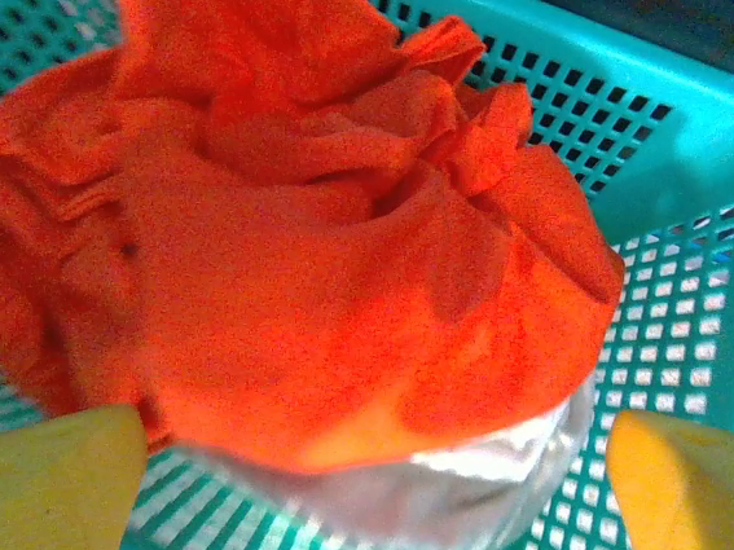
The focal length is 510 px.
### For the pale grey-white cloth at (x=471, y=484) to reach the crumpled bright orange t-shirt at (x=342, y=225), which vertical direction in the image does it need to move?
Up.

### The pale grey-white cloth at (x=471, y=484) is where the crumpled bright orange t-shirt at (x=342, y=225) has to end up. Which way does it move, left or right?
Right.

